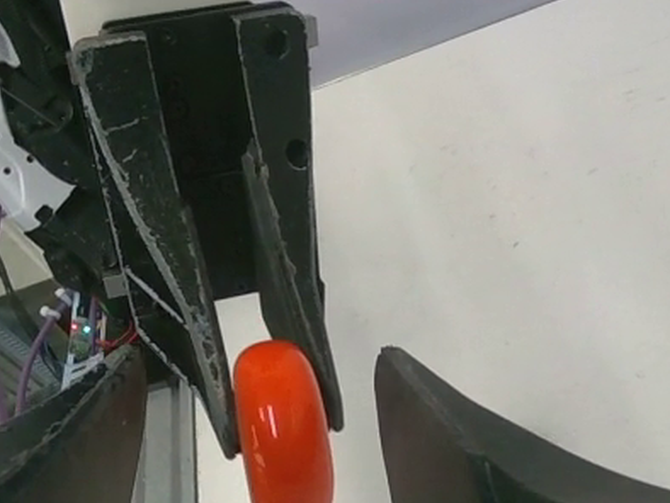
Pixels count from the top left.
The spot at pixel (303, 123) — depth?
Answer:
Roughly 199 mm from the viewpoint.
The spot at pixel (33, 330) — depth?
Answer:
Roughly 637 mm from the viewpoint.
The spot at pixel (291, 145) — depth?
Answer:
Roughly 198 mm from the viewpoint.
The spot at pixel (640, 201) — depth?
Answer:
Roughly 518 mm from the viewpoint.
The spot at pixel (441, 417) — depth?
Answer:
Roughly 101 mm from the viewpoint.
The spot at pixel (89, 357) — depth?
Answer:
Roughly 578 mm from the viewpoint.
